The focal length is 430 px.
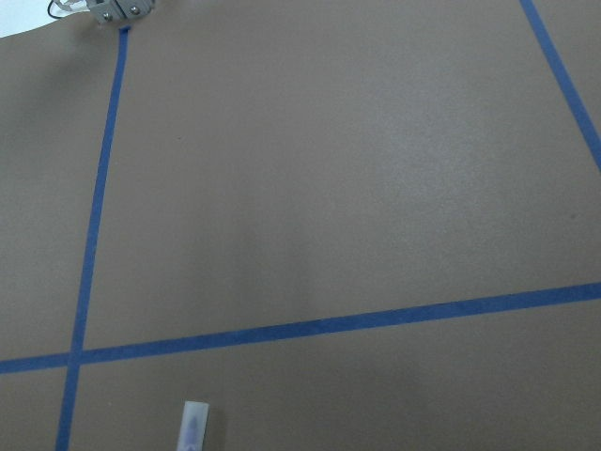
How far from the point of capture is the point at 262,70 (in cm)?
41.3

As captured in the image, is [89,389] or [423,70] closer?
[89,389]

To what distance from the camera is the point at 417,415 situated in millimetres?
258

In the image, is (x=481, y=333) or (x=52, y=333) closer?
(x=481, y=333)

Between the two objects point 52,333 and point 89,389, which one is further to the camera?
point 52,333

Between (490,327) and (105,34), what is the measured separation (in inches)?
19.31

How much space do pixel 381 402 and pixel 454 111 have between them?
0.228 metres

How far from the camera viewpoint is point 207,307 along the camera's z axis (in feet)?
1.039

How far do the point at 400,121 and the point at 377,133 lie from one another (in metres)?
0.021

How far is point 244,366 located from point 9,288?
0.220m

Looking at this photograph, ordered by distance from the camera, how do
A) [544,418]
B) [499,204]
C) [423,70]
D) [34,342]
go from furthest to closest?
[423,70] > [34,342] > [499,204] > [544,418]

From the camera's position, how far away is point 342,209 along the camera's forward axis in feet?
1.080

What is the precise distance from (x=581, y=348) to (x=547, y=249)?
0.210 feet

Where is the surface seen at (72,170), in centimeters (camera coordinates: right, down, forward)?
(-21.4, -5.0, 40.6)

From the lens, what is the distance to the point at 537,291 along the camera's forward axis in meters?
0.274

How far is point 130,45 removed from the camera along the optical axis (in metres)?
0.471

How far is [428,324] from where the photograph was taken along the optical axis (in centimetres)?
28.0

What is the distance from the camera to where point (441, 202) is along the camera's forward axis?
31.5 centimetres

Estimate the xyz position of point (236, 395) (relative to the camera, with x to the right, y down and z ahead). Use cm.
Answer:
(-4.2, 11.2, 28.5)

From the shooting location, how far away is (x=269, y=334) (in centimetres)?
29.8

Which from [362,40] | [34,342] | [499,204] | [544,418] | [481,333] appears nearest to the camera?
[544,418]

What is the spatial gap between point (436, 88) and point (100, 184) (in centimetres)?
30.5

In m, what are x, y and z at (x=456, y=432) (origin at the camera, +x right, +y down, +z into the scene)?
(0.090, 0.120, 0.249)
